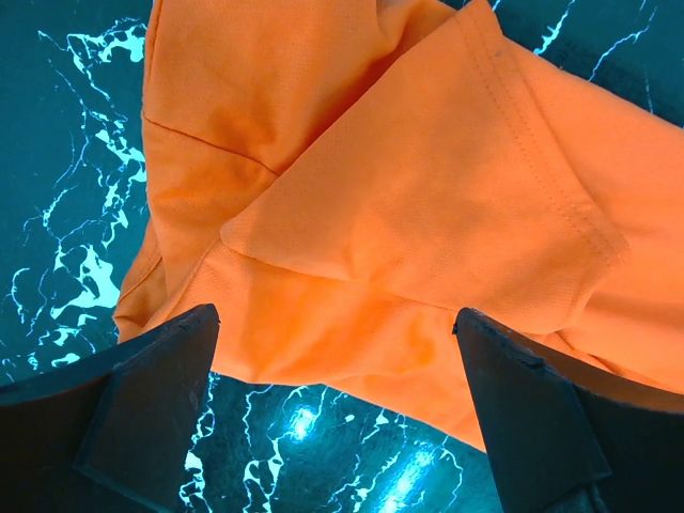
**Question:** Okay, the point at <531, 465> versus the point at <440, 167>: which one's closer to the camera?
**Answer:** point at <531, 465>

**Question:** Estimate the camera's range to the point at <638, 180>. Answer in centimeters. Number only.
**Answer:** 20.0

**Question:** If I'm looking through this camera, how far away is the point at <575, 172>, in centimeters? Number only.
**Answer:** 19.8

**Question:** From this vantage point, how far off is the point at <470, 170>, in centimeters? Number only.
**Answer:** 19.2

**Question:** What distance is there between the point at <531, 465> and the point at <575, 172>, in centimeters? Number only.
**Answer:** 15.8

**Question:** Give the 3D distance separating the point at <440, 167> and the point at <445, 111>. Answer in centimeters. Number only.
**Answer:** 2.4

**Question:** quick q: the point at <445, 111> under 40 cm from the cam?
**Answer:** Yes.

